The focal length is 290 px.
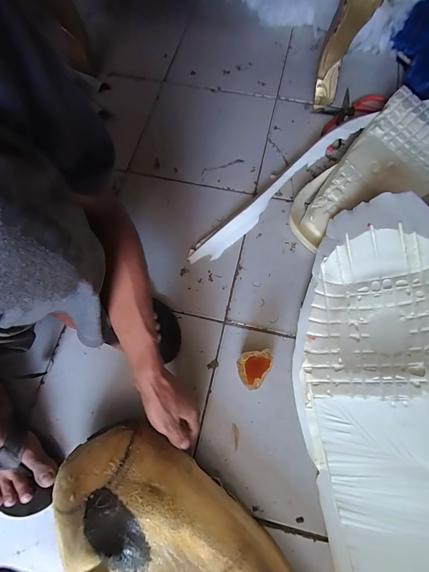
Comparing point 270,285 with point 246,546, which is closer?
point 246,546

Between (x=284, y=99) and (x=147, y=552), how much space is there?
94.3cm

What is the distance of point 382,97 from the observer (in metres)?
0.731

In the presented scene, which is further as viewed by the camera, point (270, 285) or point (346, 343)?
point (270, 285)

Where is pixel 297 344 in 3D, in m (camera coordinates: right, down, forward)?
(0.149, 0.105, 0.505)

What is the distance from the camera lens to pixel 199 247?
1.961ft

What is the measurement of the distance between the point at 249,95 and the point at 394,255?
56.2cm

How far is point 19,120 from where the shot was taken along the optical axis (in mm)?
193

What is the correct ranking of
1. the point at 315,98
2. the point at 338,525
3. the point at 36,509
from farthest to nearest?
the point at 315,98 → the point at 36,509 → the point at 338,525

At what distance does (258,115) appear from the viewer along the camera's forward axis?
74.4cm

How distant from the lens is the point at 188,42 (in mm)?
893

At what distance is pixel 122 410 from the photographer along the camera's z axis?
49.5cm

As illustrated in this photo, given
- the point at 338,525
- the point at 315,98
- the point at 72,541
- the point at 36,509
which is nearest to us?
the point at 72,541

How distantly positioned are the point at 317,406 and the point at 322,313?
6.36 inches

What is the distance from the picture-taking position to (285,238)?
61.4 centimetres

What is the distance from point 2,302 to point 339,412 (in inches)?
17.94

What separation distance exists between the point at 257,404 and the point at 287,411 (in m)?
0.053

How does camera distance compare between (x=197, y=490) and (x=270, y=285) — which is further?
(x=270, y=285)

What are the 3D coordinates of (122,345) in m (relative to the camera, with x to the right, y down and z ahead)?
(-0.124, 0.083, 0.399)

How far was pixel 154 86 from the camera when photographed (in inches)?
31.34

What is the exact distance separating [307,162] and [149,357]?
0.542m

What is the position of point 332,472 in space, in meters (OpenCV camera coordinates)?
(0.184, 0.290, 0.424)

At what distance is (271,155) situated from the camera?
69.6 centimetres
